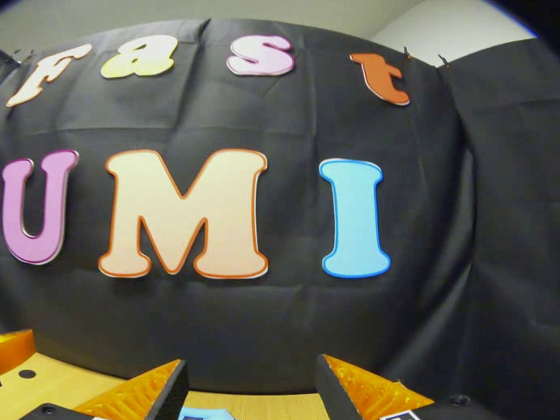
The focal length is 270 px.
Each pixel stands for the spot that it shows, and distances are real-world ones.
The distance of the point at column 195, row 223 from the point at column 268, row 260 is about 7 inches.
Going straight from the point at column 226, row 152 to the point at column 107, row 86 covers 15 inches.
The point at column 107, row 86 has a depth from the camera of 19 inches.
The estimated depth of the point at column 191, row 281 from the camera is 19 inches.
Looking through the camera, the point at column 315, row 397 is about 18 inches away.
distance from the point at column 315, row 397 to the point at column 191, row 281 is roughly 17 inches
